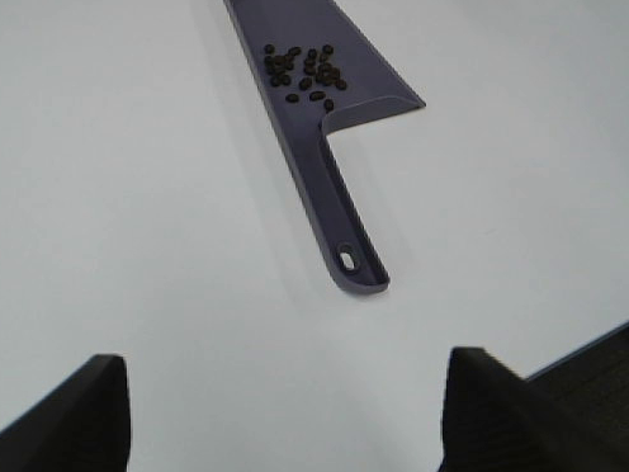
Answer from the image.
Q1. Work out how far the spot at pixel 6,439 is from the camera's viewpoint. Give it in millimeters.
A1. 84 mm from the camera.

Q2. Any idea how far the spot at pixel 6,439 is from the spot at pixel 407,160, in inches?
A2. My estimate is 14.8 in.

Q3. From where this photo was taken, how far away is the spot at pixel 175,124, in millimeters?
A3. Estimated at 454 mm.

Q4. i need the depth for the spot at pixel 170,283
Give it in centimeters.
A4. I'd estimate 38.1 cm.

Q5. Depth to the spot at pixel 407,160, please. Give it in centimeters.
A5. 43.6 cm.

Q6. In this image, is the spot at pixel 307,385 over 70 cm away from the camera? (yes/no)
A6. no

